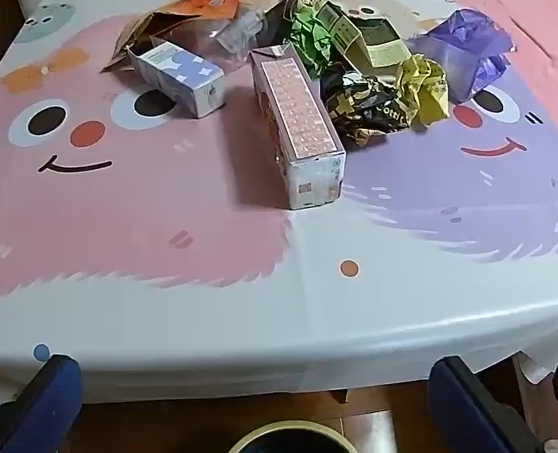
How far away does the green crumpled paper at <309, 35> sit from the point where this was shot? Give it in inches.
14.5 in
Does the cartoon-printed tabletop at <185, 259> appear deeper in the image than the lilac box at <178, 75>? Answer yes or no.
No
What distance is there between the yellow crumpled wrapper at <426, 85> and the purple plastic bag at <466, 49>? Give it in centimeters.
7.6 cm
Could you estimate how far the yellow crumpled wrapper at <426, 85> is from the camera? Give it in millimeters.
346 mm
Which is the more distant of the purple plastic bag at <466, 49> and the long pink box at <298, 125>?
The purple plastic bag
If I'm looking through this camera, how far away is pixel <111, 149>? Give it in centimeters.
32.5 cm
